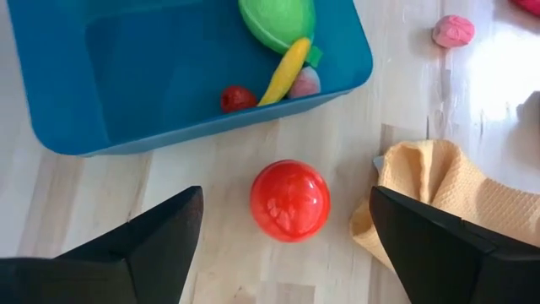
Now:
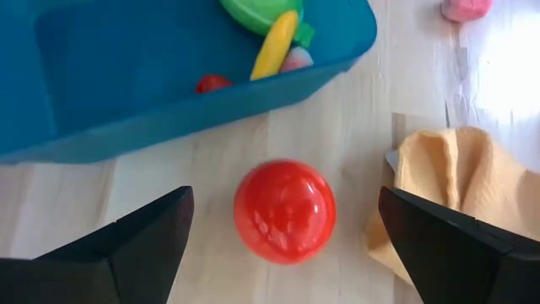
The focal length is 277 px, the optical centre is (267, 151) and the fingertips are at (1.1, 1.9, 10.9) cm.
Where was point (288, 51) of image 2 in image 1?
[299, 72]
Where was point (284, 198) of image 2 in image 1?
[290, 191]
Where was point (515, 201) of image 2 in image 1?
[474, 203]
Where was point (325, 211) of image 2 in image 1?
[321, 203]
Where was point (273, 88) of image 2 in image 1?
[285, 107]
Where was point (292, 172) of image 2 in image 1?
[297, 171]
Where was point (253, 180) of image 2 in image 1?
[266, 176]
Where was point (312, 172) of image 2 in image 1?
[312, 171]
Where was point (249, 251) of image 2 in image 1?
[260, 230]
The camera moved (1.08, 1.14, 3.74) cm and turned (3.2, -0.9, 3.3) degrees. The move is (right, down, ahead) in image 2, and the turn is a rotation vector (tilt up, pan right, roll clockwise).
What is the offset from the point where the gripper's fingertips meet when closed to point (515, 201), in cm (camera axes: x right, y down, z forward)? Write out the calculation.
Match in image 1: (474, 203)
Lens distortion: small
With the camera's turn undone = (474, 203) rotated by (-3.2, 0.9, -3.3) degrees = (486, 207)
Parallax in x = 486 - 515 = -29 px
Pixels from centre = 486 - 267 = 219 px
Depth = (focal length × move right - pixels from centre × move ahead) / parallax = (277 × 1.08 - 219 × 3.74) / (-29) = (299.16 - 819.06) / (-29) = -519.9 / (-29) = 17.9 cm
Right of the camera ≈ 16.2 cm
Down from the camera ≈ 3.3 cm
Offset = (right, down, depth) - fingertips = (16.2, 3.3, 17.9) - (1.1, 1.9, 10.9) = (15.1, 1.4, 7.0) cm
Is that point where the fingertips would close? no
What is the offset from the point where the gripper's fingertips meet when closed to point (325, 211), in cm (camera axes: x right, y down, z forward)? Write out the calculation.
Match in image 1: (321, 203)
Lens distortion: small
With the camera's turn undone = (321, 203) rotated by (-3.2, 0.9, -3.3) degrees = (330, 216)
Parallax in x = 330 - 325 = 5 px, too small to triangulate
Depth by eye ≈ 13.5 cm
Right of the camera = (x - centre x) × depth / focal length = (325 - 267) × 13.5 / 277 = 2.8 cm
Down from the camera = (y - centre y) × depth / focal length = (211 - 151) × 13.5 / 277 = 2.9 cm
Offset = (right, down, depth) - fingertips = (2.8, 2.9, 13.5) - (1.1, 1.9, 10.9) = (1.7, 1.0, 2.6) cm
Is that point where the fingertips would close? no
